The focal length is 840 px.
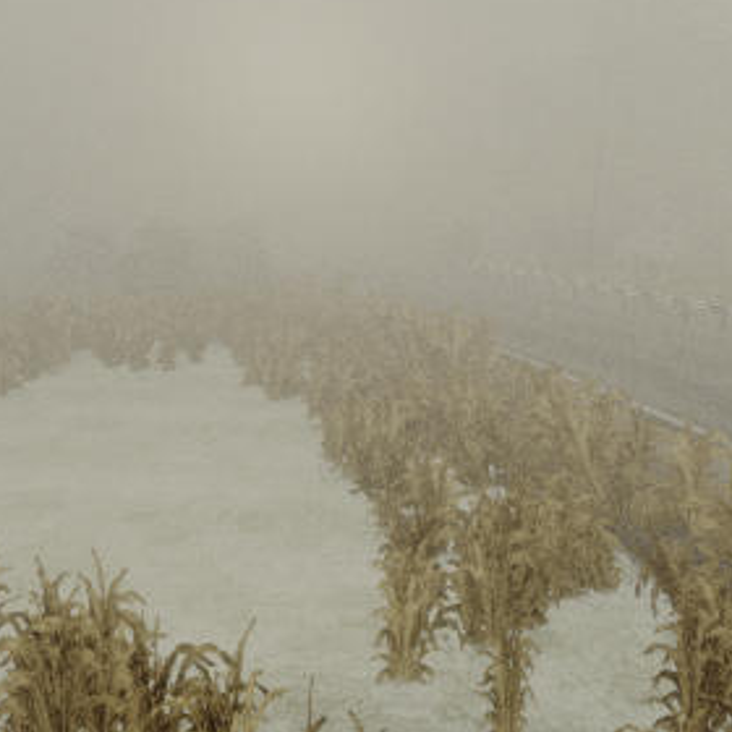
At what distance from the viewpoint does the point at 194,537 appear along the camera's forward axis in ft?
46.7

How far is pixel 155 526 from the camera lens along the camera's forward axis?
48.5 ft

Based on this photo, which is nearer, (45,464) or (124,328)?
(45,464)

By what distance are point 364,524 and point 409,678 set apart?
5596 millimetres

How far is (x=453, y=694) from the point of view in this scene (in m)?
9.10

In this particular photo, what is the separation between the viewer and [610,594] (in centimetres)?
1031

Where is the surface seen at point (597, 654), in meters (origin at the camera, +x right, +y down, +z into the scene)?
(2.66, 3.23, 9.67)

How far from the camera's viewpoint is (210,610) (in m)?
11.6

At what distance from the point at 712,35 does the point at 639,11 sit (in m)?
7.80

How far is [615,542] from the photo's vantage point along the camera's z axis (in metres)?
10.2

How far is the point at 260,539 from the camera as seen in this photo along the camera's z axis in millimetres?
13965

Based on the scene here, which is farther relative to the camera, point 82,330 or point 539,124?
point 539,124

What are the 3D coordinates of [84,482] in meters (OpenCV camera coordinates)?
(-5.38, 2.16, 17.30)

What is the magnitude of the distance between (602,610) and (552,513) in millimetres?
1614

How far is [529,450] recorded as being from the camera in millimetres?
14598

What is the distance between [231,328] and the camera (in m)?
28.5

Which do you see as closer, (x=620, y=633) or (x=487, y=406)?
(x=620, y=633)

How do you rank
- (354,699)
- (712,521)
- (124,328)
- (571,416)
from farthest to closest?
(124,328)
(571,416)
(354,699)
(712,521)

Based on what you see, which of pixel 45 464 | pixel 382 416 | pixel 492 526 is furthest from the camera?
pixel 45 464

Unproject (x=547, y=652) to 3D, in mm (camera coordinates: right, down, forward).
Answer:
(2131, 3232, 9847)

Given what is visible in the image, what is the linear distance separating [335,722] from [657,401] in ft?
36.1
